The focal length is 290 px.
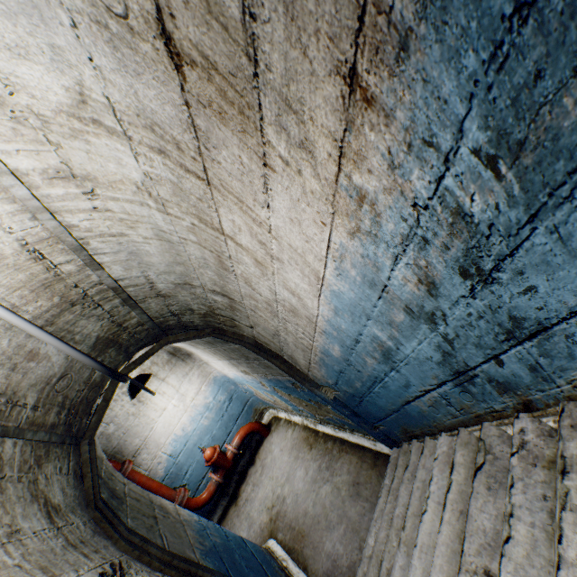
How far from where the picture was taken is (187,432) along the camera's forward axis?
527 cm

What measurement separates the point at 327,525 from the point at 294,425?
1833 millimetres

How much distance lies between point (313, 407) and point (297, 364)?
1586 millimetres

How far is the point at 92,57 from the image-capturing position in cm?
87

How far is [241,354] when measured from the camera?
350 cm

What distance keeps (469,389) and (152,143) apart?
1.89 m

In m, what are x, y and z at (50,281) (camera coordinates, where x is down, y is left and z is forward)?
(-0.03, 1.16, 1.40)

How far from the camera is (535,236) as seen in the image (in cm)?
76

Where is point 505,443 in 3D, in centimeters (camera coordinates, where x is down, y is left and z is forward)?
(86, -120, 160)

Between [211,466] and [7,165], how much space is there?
5.74 m

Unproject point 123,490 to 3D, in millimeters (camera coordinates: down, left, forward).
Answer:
(1966, 1598, 2803)

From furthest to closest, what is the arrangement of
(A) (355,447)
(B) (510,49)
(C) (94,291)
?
(A) (355,447)
(C) (94,291)
(B) (510,49)

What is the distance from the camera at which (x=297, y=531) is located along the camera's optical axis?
12.4 ft

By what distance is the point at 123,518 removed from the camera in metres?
2.29

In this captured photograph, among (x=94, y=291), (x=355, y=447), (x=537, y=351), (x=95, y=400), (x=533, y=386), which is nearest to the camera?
(x=537, y=351)

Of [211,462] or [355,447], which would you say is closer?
[355,447]

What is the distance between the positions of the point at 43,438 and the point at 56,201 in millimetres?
1346

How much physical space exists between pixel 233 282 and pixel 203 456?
4.83 meters

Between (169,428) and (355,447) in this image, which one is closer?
(355,447)

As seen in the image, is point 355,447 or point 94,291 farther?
point 355,447

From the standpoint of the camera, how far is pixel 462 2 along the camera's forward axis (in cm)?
50

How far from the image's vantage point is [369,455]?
3.71 meters

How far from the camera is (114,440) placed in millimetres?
4684
